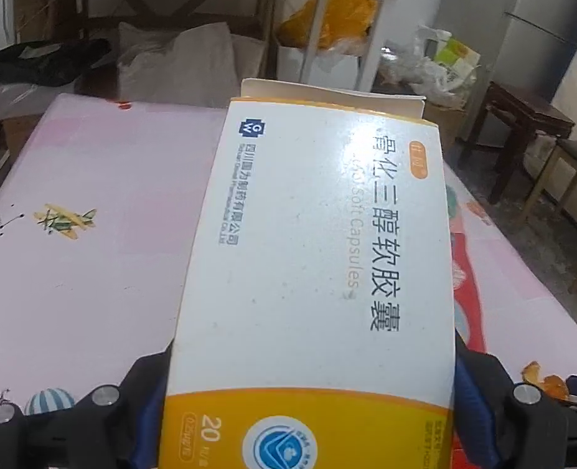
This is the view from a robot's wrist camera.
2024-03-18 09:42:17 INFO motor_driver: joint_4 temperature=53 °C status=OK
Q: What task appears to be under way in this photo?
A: Gripping and holding up a box
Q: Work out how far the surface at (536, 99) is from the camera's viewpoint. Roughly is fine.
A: 52in
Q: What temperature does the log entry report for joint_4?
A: The log entry reports a temperature of 53 °C for joint_4.
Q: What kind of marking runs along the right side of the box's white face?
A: Large Chinese characters
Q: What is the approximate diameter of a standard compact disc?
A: About 12 centimetres
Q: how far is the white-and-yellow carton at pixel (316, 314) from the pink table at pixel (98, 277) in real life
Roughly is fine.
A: 10in
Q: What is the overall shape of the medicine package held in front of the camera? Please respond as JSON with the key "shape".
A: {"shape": "rectangular box"}
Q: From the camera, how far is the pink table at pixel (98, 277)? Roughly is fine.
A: 11in
